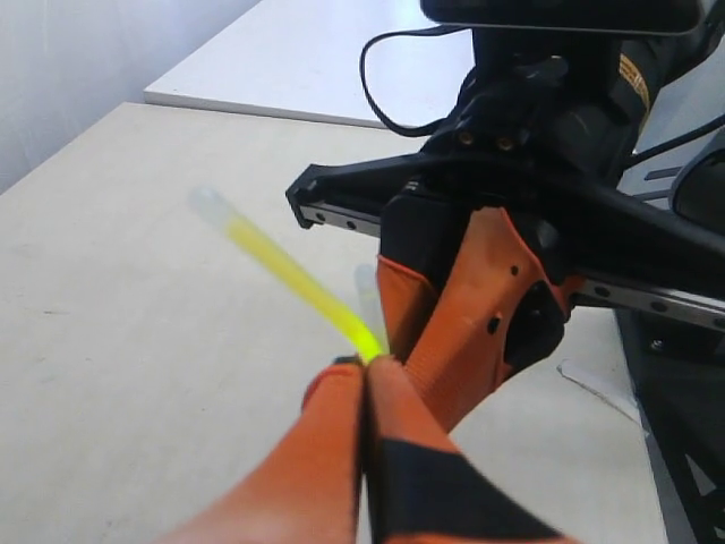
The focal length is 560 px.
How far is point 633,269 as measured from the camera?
0.170m

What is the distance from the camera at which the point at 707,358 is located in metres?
0.455

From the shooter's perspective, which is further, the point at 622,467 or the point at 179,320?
the point at 179,320

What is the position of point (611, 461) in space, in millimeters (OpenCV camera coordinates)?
(182, 157, 410)

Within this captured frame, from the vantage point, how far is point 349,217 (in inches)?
8.88

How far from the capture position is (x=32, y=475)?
14.93 inches

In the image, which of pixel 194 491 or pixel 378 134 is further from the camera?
pixel 378 134

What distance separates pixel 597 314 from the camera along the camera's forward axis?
52.9 cm

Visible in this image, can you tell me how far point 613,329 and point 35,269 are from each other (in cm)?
54.7

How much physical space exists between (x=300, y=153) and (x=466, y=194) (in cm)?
57.4

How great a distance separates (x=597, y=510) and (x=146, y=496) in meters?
0.301

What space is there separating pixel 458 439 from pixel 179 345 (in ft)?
0.788

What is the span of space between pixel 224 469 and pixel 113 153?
1.581ft

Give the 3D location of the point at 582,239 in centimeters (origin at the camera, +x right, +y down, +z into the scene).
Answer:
(6.9, -0.2, 17.5)

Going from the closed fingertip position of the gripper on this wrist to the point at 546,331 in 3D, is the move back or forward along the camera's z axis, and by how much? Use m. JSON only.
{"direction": "forward", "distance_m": 0.054}

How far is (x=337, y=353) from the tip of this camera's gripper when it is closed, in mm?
360

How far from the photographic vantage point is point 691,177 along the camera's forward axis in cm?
42.6

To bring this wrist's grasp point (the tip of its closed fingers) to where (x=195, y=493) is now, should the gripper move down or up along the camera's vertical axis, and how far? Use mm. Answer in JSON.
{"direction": "down", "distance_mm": 132}

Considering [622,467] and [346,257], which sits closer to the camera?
[622,467]

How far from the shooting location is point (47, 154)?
0.784 metres

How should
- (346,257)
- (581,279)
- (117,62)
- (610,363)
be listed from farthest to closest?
1. (117,62)
2. (346,257)
3. (610,363)
4. (581,279)

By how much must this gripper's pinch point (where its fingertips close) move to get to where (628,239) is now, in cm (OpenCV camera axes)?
(7.8, -3.4, 4.8)

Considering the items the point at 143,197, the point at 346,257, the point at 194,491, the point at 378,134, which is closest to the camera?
the point at 194,491

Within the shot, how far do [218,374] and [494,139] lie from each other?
340 mm

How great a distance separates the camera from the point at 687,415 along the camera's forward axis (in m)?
0.437

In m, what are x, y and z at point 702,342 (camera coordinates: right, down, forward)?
(0.274, 0.077, 0.451)

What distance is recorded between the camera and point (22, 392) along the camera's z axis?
0.431 metres
